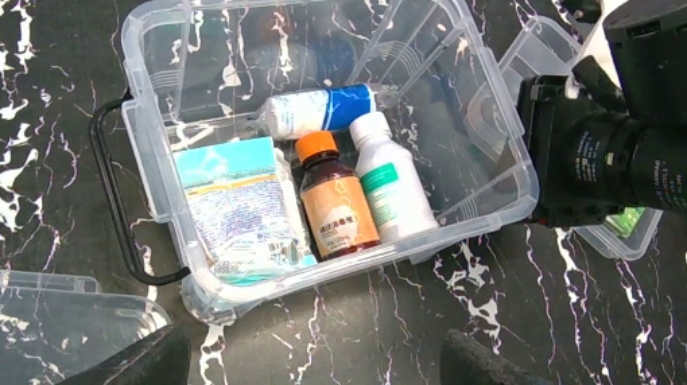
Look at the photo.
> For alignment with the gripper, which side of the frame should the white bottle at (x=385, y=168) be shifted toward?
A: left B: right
A
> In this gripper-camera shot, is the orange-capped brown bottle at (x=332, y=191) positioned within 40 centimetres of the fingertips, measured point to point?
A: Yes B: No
A
